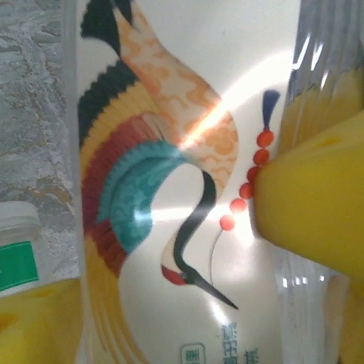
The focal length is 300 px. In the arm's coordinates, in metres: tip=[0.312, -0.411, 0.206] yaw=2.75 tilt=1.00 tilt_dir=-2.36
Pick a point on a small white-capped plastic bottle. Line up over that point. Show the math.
Small white-capped plastic bottle: at (8, 250)
Where the gripper would land: (204, 294)
Gap right in the image ≈ -0.061 m
Gap up in the image ≈ 0.032 m
Image right, in the arm's axes = (cos(yaw), sin(yaw)) = (cos(2.75), sin(2.75)) = (-0.924, 0.382)
Image up, in the arm's axes = (-sin(yaw), cos(yaw)) = (-0.382, -0.924)
Move = gap right × image right + gap up × image up = -0.061 × (-0.924, 0.382) + 0.032 × (-0.382, -0.924) = (0.044, -0.053) m
Goal = tip + move = (0.312, -0.411) + (0.044, -0.053) = (0.356, -0.464) m
Distance to move = √(0.044² + (-0.053)²) = 0.069 m
Lined up already (within 0.02 m)? 0.069 ≥ 0.02, so no
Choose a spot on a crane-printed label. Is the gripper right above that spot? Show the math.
Crane-printed label: at (174, 151)
Where the gripper would land: (204, 294)
Gap right in the image ≈ -0.026 m
Gap up in the image ≈ 0.027 m
Image right, in the arm's axes = (cos(yaw), sin(yaw)) = (cos(2.75), sin(2.75)) = (-0.924, 0.382)
Image up, in the arm's axes = (-sin(yaw), cos(yaw)) = (-0.382, -0.924)
Move = gap right × image right + gap up × image up = -0.026 × (-0.924, 0.382) + 0.027 × (-0.382, -0.924) = (0.014, -0.035) m
Goal = tip + move = (0.312, -0.411) + (0.014, -0.035) = (0.326, -0.446) m
Distance to move = √(0.014² + (-0.035)²) = 0.038 m
Lined up (within 0.02 m)? 0.038 ≥ 0.02, so no
